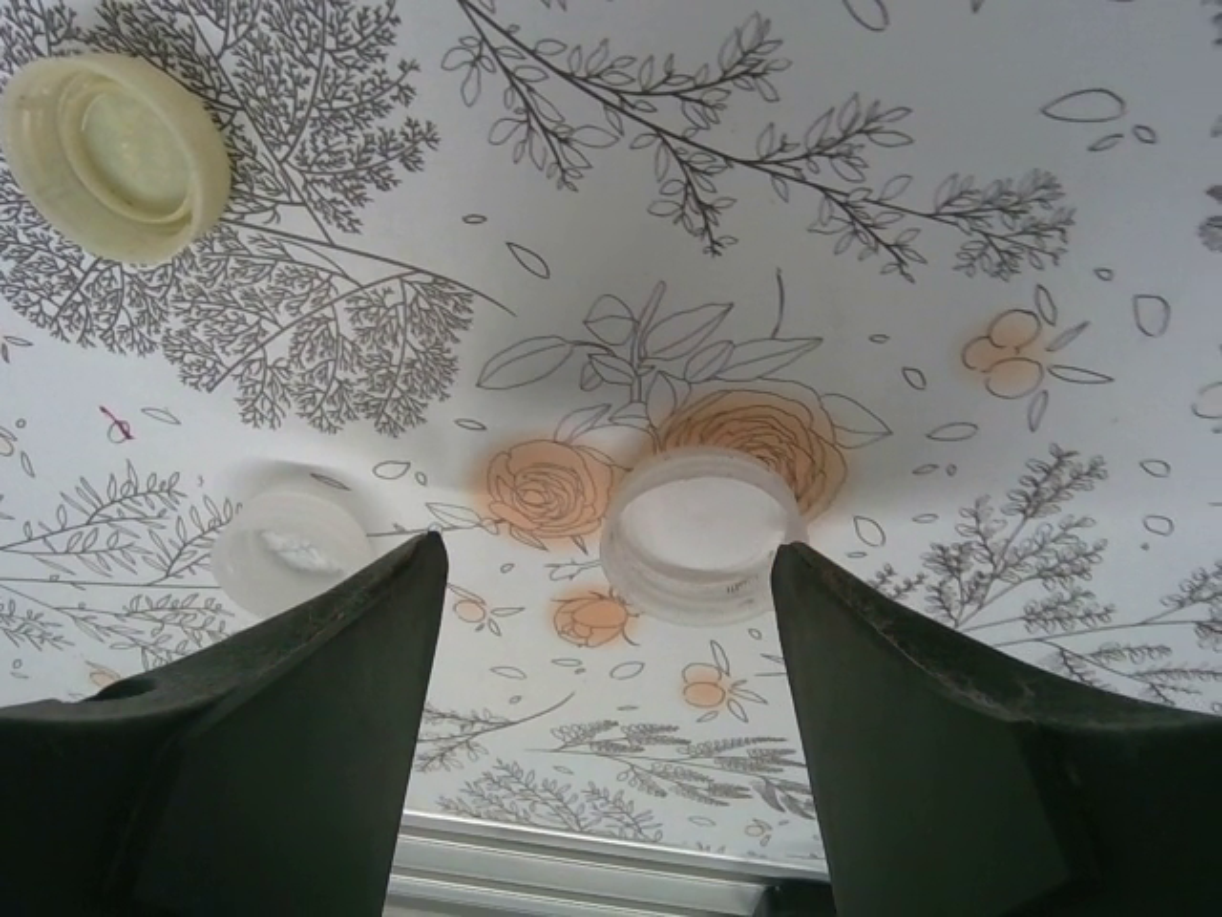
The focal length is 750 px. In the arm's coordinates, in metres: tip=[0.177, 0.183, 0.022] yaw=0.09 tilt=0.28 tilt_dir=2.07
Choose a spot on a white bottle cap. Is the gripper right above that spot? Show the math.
White bottle cap: pixel (701, 516)
Going straight down, the gripper lands at: (614, 508)
Error right in the picture ≈ 0.018 m
Error up in the picture ≈ -0.001 m
Picture right, in the arm's axes = (cos(yaw), sin(yaw)) = (cos(0.09), sin(0.09)) = (0.996, 0.090)
Picture up, in the arm's axes = (-sin(yaw), cos(yaw)) = (-0.090, 0.996)
Move = error right × picture right + error up × picture up = 0.018 × (0.996, 0.090) + (-0.001) × (-0.090, 0.996) = (0.018, 0.001) m
Goal = tip + move = (0.177, 0.183) + (0.018, 0.001) = (0.195, 0.184) m
Length of the move = √(0.018² + 0.001²) = 0.018 m
Lined up (within 0.02 m)? 0.018 < 0.02, so yes
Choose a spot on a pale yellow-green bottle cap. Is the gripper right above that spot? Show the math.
Pale yellow-green bottle cap: pixel (117, 153)
Going straight down, the gripper lands at: (614, 508)
Error right in the picture ≈ -0.083 m
Error up in the picture ≈ 0.071 m
Picture right, in the arm's axes = (cos(yaw), sin(yaw)) = (cos(0.09), sin(0.09)) = (0.996, 0.090)
Picture up, in the arm's axes = (-sin(yaw), cos(yaw)) = (-0.090, 0.996)
Move = error right × picture right + error up × picture up = -0.083 × (0.996, 0.090) + 0.071 × (-0.090, 0.996) = (-0.089, 0.063) m
Goal = tip + move = (0.177, 0.183) + (-0.089, 0.063) = (0.088, 0.246) m
Length of the move = √((-0.089)² + 0.063²) = 0.109 m
Lined up (within 0.02 m)? 0.109 ≥ 0.02, so no
